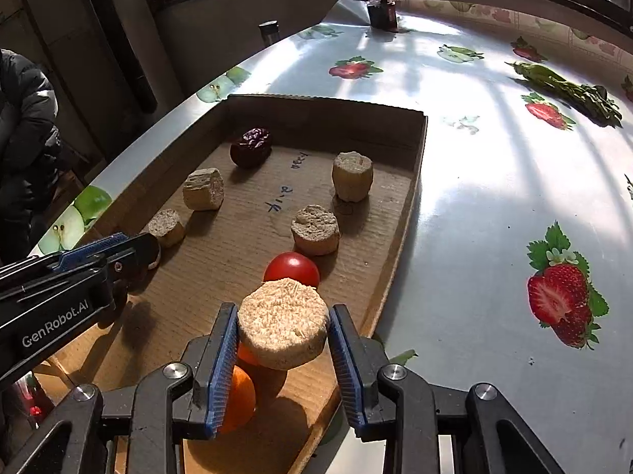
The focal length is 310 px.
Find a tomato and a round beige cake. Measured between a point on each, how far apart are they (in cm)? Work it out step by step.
Tomato: pixel (292, 269), depth ≈ 15.7 cm
Round beige cake: pixel (283, 323), depth ≈ 10.2 cm
Difference in the image plane ≈ 1.3 cm
Depth difference = 15.7 - 10.2 = 5.5 cm
Total distance = √(difference in the image plane² + depth difference²) = √(1.3² + 5.5²) = 5.7 cm
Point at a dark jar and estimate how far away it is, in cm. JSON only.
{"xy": [382, 10], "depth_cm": 46.4}
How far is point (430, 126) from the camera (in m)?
0.258
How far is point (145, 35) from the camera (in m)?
1.418
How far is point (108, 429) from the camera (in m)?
0.058
